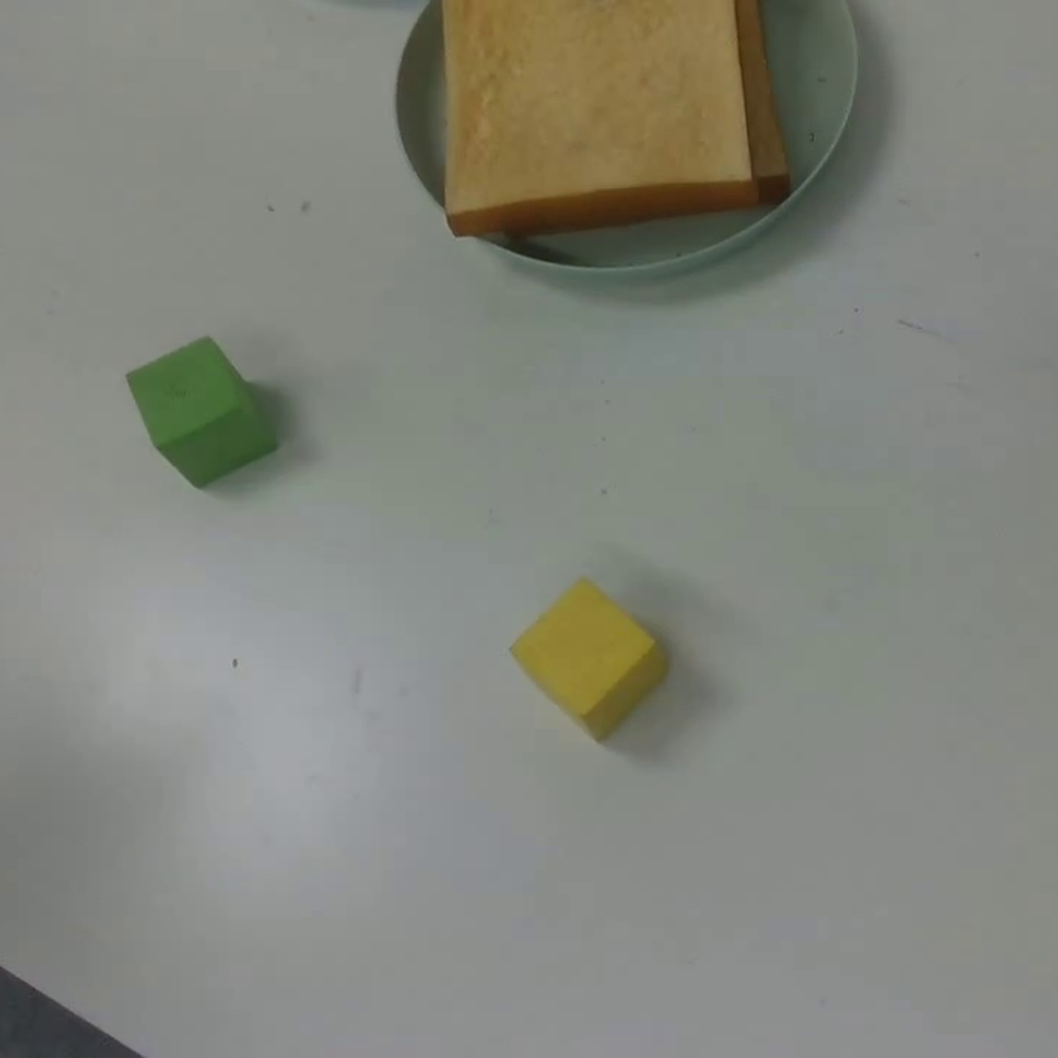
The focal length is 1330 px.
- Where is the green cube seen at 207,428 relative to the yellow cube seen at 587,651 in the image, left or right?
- left
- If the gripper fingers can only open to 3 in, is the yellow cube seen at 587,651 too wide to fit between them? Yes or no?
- no
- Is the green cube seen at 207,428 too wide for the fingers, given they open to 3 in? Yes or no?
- no
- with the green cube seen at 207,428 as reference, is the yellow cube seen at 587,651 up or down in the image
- down
